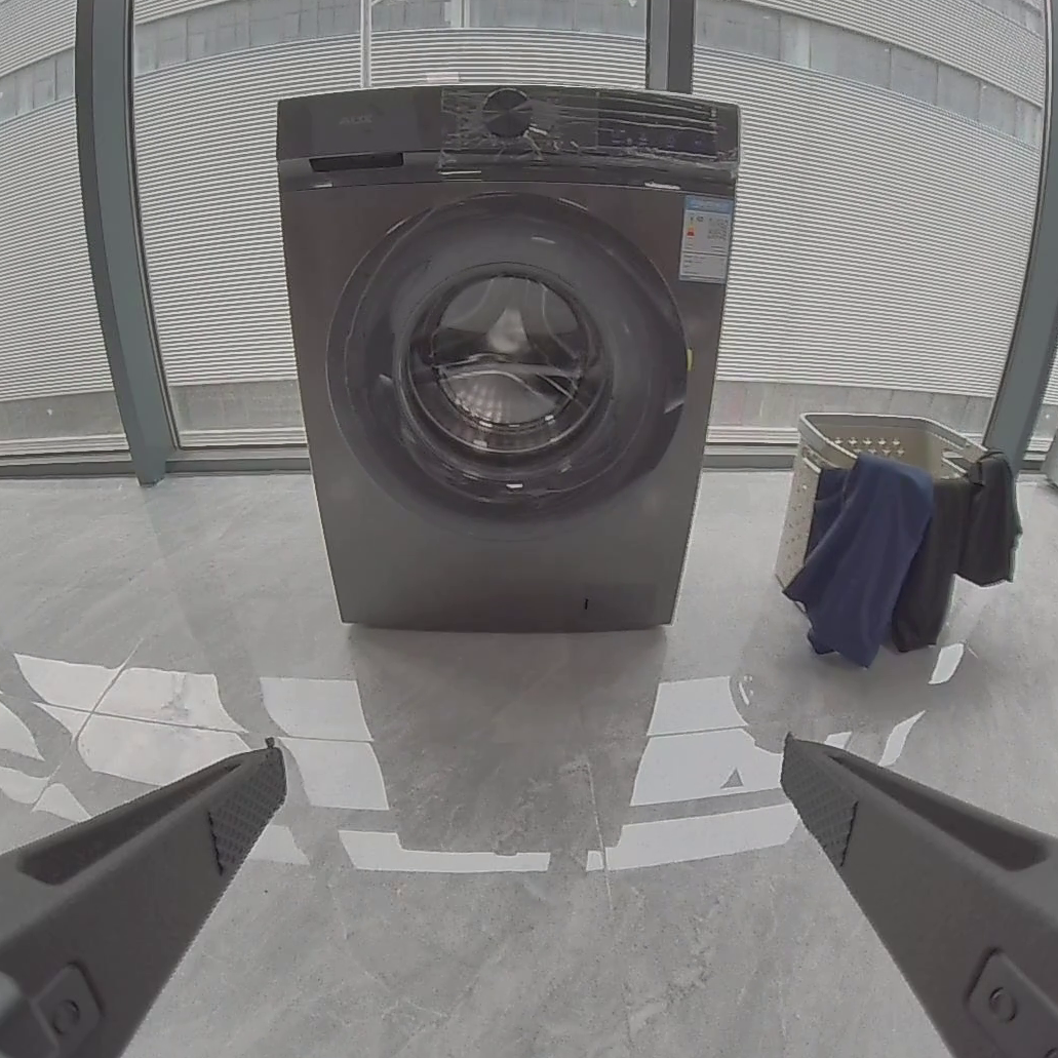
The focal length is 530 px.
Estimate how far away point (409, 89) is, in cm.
54.3
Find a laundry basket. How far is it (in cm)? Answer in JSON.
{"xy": [820, 451], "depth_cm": 86.0}
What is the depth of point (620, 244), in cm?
63.2
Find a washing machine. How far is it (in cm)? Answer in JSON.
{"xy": [505, 265], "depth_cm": 64.5}
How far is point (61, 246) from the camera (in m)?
1.202
